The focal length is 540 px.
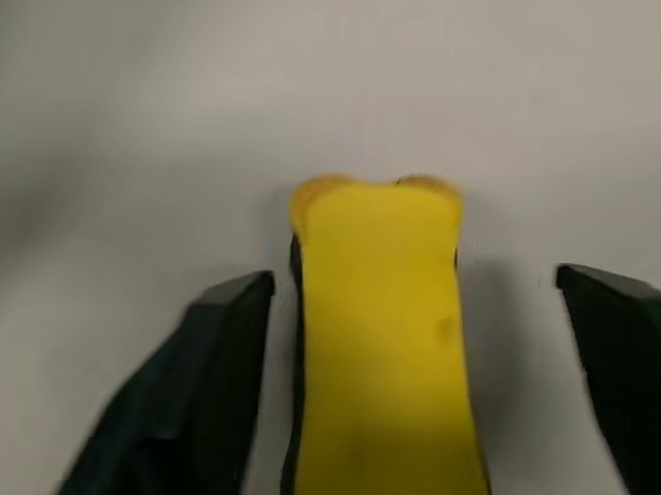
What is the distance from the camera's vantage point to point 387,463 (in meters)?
0.088

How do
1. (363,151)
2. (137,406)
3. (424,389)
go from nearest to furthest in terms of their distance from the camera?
(137,406), (424,389), (363,151)

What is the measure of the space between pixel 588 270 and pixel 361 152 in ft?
0.204

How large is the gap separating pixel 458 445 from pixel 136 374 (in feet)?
0.187

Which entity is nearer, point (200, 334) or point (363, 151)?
point (200, 334)

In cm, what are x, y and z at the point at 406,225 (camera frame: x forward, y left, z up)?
(10.7, -1.5, 0.4)

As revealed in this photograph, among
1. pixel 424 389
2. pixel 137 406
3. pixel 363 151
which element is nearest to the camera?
pixel 137 406

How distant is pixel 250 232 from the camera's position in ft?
0.411

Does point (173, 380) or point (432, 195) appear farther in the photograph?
point (432, 195)

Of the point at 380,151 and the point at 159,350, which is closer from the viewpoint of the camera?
the point at 159,350

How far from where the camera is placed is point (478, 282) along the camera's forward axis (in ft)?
0.389

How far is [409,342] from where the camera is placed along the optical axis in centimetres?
10.0

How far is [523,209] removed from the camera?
4.95 inches

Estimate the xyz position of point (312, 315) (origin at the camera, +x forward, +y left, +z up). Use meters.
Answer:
(0.102, 0.003, -0.013)

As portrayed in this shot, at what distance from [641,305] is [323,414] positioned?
5.2cm

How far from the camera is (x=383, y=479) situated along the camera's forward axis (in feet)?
0.282

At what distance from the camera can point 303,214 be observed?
10.9 cm

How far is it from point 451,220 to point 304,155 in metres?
0.044

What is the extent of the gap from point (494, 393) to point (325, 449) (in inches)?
1.56

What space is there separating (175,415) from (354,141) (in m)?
0.089

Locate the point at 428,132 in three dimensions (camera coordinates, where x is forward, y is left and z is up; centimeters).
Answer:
(13.7, -2.5, 3.0)

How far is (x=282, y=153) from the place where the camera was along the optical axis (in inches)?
5.27

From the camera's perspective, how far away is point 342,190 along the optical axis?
0.110 m
